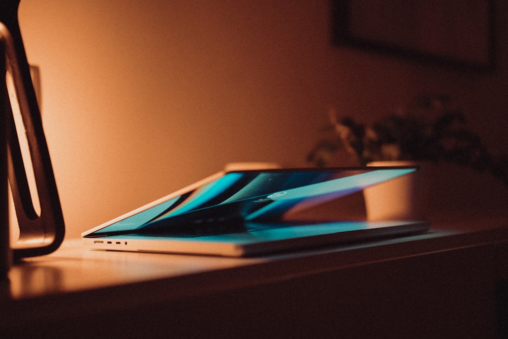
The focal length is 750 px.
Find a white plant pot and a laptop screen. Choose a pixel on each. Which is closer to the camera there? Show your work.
White plant pot: at (400, 194), depth ≈ 103.1 cm
Laptop screen: at (250, 197), depth ≈ 81.2 cm
Comparison: 81.2 < 103.1
Answer: laptop screen
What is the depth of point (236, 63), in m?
1.187
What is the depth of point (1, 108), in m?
0.627
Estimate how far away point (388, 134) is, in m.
1.117
